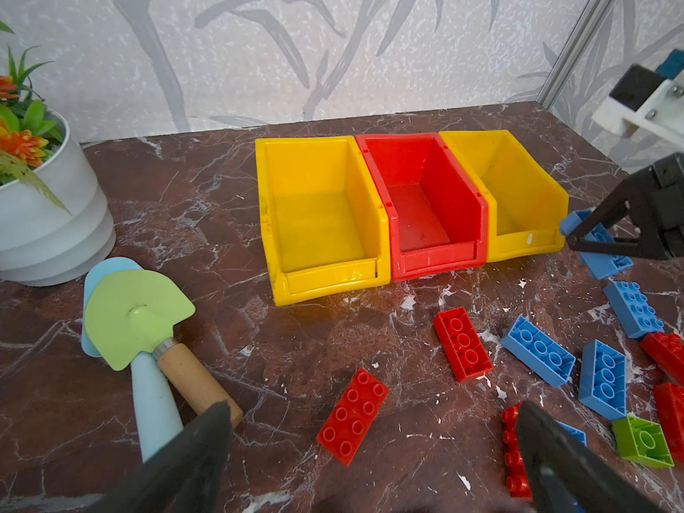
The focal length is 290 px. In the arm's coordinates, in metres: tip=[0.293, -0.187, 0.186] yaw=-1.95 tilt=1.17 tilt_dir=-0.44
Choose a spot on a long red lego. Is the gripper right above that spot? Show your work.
Long red lego: pixel (341, 435)
Where the gripper would land: (339, 477)
Offset right in the picture ≈ 0.000 m
Offset up in the picture ≈ 0.025 m
Picture right, in the arm's axes = (cos(yaw), sin(yaw)) = (cos(-1.95), sin(-1.95)) = (-0.370, -0.929)
Picture up, in the arm's axes = (-sin(yaw), cos(yaw)) = (0.929, -0.370)
Move = offset right × picture right + offset up × picture up = 0.000 × (-0.370, -0.929) + 0.025 × (0.929, -0.370) = (0.023, -0.009) m
Target = tip + move = (0.293, -0.187) + (0.023, -0.009) = (0.316, -0.196) m
Length of the move = √(0.023² + (-0.009)²) = 0.025 m
Lined up (within 0.02 m)? 0.025 ≥ 0.02, so no
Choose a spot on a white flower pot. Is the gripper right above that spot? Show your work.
White flower pot: pixel (33, 244)
Where the gripper would land: (339, 477)
Offset right in the picture ≈ -0.263 m
Offset up in the picture ≈ 0.142 m
Picture right, in the arm's axes = (cos(yaw), sin(yaw)) = (cos(-1.95), sin(-1.95)) = (-0.370, -0.929)
Picture up, in the arm's axes = (-sin(yaw), cos(yaw)) = (0.929, -0.370)
Move = offset right × picture right + offset up × picture up = -0.263 × (-0.370, -0.929) + 0.142 × (0.929, -0.370) = (0.229, 0.192) m
Target = tip + move = (0.293, -0.187) + (0.229, 0.192) = (0.522, 0.005) m
Length of the move = √(0.229² + 0.192²) = 0.299 m
Lined up (within 0.02 m)? 0.299 ≥ 0.02, so no
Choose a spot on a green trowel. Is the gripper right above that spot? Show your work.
Green trowel: pixel (136, 305)
Where the gripper would land: (339, 477)
Offset right in the picture ≈ -0.189 m
Offset up in the picture ≈ 0.116 m
Picture right, in the arm's axes = (cos(yaw), sin(yaw)) = (cos(-1.95), sin(-1.95)) = (-0.370, -0.929)
Picture up, in the arm's axes = (-sin(yaw), cos(yaw)) = (0.929, -0.370)
Move = offset right × picture right + offset up × picture up = -0.189 × (-0.370, -0.929) + 0.116 × (0.929, -0.370) = (0.178, 0.133) m
Target = tip + move = (0.293, -0.187) + (0.178, 0.133) = (0.471, -0.054) m
Length of the move = √(0.178² + 0.133²) = 0.222 m
Lined up (within 0.02 m)? 0.222 ≥ 0.02, so no
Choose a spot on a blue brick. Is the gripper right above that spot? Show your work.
Blue brick: pixel (529, 344)
Where the gripper would land: (339, 477)
Offset right in the picture ≈ 0.195 m
Offset up in the picture ≈ 0.106 m
Picture right, in the arm's axes = (cos(yaw), sin(yaw)) = (cos(-1.95), sin(-1.95)) = (-0.370, -0.929)
Picture up, in the arm's axes = (-sin(yaw), cos(yaw)) = (0.929, -0.370)
Move = offset right × picture right + offset up × picture up = 0.195 × (-0.370, -0.929) + 0.106 × (0.929, -0.370) = (0.026, -0.220) m
Target = tip + move = (0.293, -0.187) + (0.026, -0.220) = (0.319, -0.407) m
Length of the move = √(0.026² + (-0.220)²) = 0.222 m
Lined up (within 0.02 m)? 0.222 ≥ 0.02, so no
